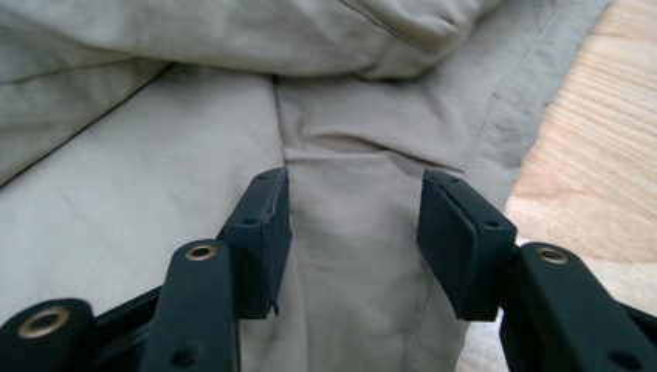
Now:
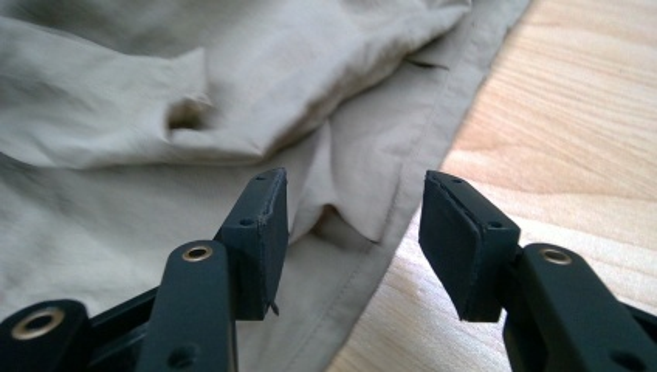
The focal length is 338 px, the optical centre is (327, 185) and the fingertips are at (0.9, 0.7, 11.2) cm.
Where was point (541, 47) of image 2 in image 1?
[606, 64]
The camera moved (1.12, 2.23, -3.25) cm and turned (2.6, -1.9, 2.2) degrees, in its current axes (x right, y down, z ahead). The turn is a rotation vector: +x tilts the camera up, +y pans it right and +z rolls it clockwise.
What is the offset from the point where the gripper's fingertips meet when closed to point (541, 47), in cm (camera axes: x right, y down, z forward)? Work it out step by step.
Match in image 1: (606, 64)
Lens distortion: small
Without the rotation = (606, 64) rotated by (-2.6, 1.9, -2.2) degrees = (616, 67)
Parallax in x = 616 - 541 = 75 px
Pixels from centre = 616 - 327 = 289 px
Depth = (focal length * move right - pixels from centre * move ahead) / parallax = (338 * 1.12 - 289 * (-3.25)) / 75 = (378.56 - (-939.25)) / 75 = 1317.81 / 75 = 17.6 cm
Right of the camera ≈ 11.3 cm
Down from the camera ≈ -7.3 cm
Offset = (right, down, depth) - fingertips = (11.3, -7.3, 17.6) - (0.9, 0.7, 11.2) = (10.4, -8.0, 6.4) cm
Is that point where the fingertips would close? no
